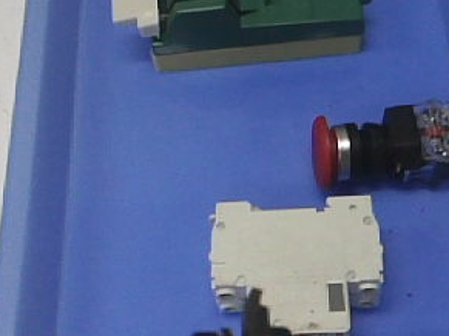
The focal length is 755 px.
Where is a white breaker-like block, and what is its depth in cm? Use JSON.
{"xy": [298, 264], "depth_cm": 33.9}
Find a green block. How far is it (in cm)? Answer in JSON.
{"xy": [253, 13], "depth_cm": 42.6}
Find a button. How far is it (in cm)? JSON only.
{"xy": [390, 146], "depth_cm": 36.8}
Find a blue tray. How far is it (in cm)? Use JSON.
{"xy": [70, 225], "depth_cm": 40.0}
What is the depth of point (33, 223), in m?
0.379
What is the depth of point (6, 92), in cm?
45.0
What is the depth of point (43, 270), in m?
0.375
